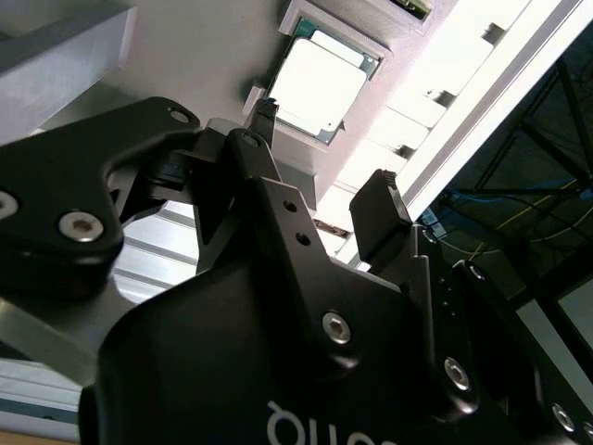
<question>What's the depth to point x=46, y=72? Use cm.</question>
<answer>12.5 centimeters</answer>
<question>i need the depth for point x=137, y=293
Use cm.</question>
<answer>32.8 centimeters</answer>
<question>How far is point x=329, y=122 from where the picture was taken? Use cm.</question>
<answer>20.6 centimeters</answer>
